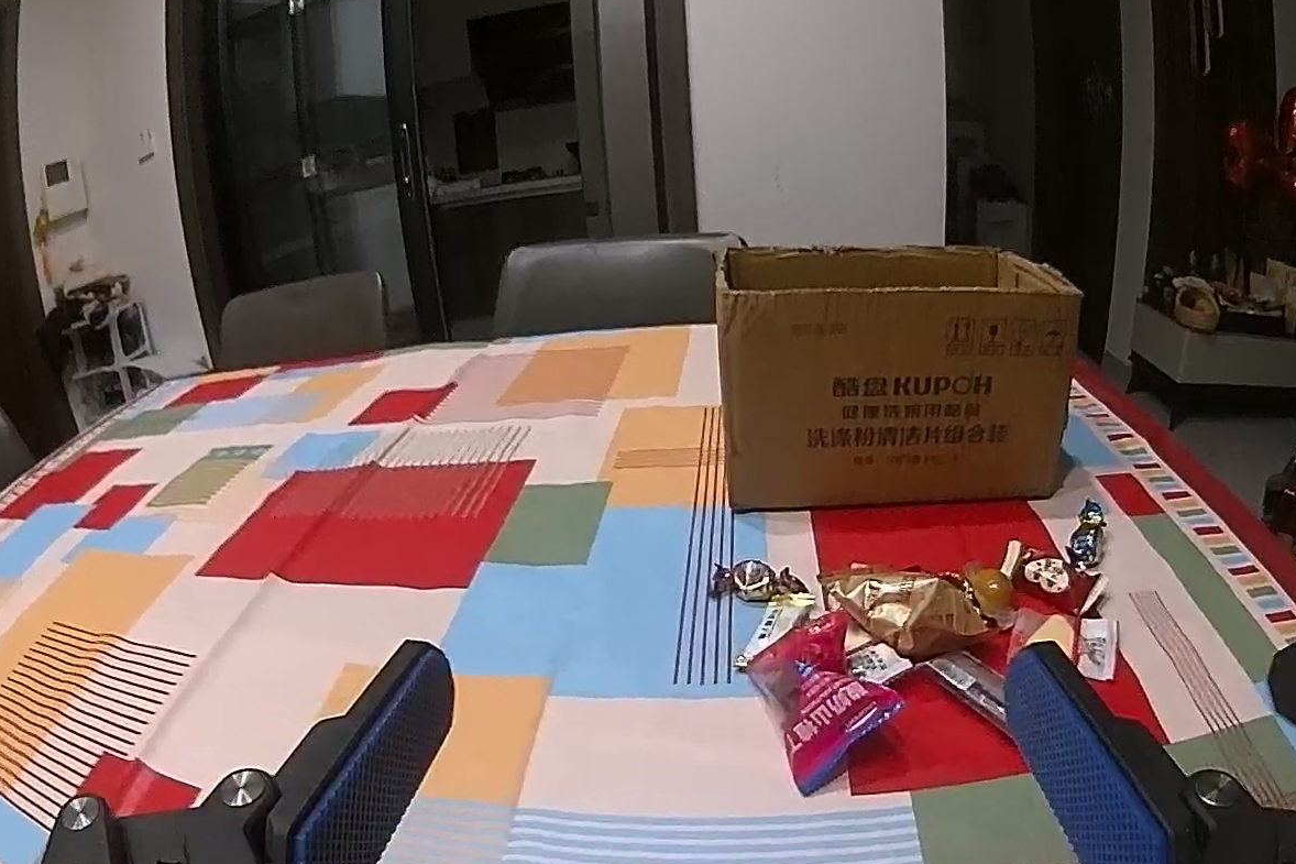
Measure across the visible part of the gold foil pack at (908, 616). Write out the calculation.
Actual size: about 4.1 cm
Opposite edges: (907, 657), (910, 572)
Size in the image = sqrt((910 - 907)^2 + (657 - 572)^2) = 85 px
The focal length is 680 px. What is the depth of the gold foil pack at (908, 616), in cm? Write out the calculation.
Distance from the camera = focal length * actual size / size in the image = 680 * 4.1 / 85 = 32.8 cm
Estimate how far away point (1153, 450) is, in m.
0.502
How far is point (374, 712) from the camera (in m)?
0.083
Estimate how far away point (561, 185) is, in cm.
324.8
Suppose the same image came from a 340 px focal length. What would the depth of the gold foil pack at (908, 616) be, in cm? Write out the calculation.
Distance from the camera = focal length * actual size / size in the image = 340 * 4.1 / 85 = 16.4 cm
